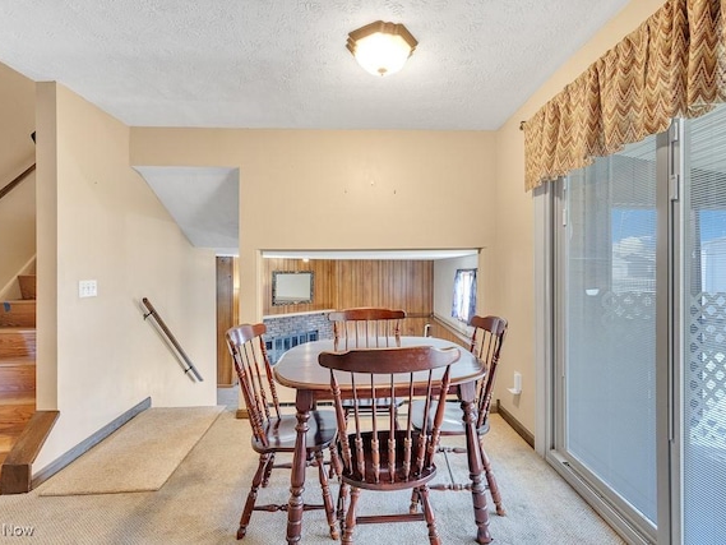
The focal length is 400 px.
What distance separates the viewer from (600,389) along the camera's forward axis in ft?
6.95

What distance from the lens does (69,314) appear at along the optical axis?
266cm

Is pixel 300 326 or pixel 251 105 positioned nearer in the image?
pixel 251 105

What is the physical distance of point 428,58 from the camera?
7.34 feet

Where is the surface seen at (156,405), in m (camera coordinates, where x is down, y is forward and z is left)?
(1.27, 3.87, 1.97)

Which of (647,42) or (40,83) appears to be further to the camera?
(40,83)

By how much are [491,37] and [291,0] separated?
1.01 metres

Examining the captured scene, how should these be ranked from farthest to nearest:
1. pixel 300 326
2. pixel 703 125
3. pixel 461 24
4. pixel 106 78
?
pixel 300 326
pixel 106 78
pixel 461 24
pixel 703 125

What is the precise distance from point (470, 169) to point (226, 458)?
114 inches

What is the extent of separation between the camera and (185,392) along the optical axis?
461 centimetres

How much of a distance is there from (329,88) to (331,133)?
771 mm

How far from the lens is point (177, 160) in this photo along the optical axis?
3378 mm

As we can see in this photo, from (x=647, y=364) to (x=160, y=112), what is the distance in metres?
3.49

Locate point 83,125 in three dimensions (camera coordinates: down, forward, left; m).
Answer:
(-1.02, 2.83, 1.94)

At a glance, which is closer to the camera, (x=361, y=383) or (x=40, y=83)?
(x=361, y=383)

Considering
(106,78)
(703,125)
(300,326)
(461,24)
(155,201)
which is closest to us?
(703,125)

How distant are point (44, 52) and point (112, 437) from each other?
8.38ft

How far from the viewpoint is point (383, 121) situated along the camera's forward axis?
3.21 m

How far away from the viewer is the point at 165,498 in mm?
2219

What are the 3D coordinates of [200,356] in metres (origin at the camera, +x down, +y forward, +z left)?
(1.05, 5.03, 2.01)

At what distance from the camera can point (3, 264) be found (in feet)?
11.3

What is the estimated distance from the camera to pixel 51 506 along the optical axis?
2.17 m

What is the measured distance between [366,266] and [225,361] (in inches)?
127
